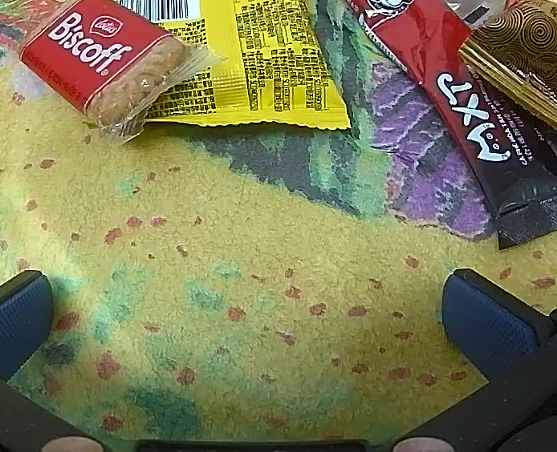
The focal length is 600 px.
Operator: How much more remote from the camera is the spot at pixel (404, 74) than the spot at pixel (144, 115)? Roughly is fine.
Robot: Roughly 3 cm.
Operator: How far is the spot at pixel (41, 103) from the spot at pixel (445, 172)? Roughly is fine.
Robot: About 13 cm.
Operator: How far would I have to move to get from the spot at pixel (144, 115) to the spot at pixel (0, 100) in a straight line? Roughly is fine.
Robot: They're about 6 cm apart.
Operator: How far does the camera sit from the spot at pixel (41, 103)? Roughly is fine.
Robot: I'd say 18 cm.
Operator: Can you tell how far the spot at pixel (0, 100) is from the camera? Roughly is fine.
Robot: 18 cm, roughly.
Operator: I'd like the distance from the camera to the spot at pixel (260, 131). Roughly is fine.
Robot: Depth: 18 cm.
